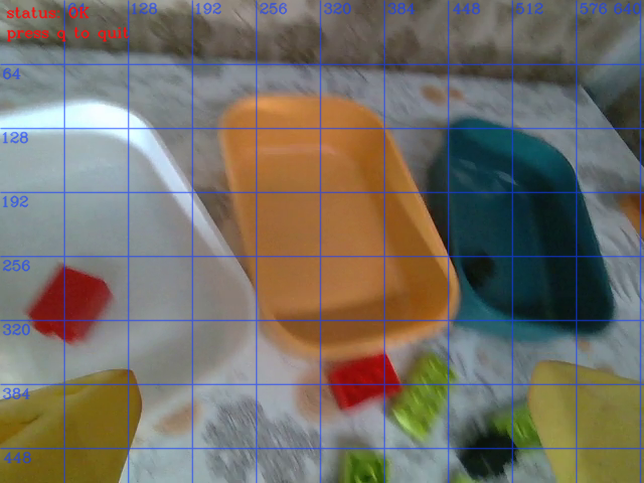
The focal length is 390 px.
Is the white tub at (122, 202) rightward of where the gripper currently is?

No

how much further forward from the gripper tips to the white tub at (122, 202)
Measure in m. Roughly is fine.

0.25

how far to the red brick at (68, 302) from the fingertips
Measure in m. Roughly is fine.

0.24

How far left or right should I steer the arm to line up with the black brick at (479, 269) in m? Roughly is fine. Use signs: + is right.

+0.14

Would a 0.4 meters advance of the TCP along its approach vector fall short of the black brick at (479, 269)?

No

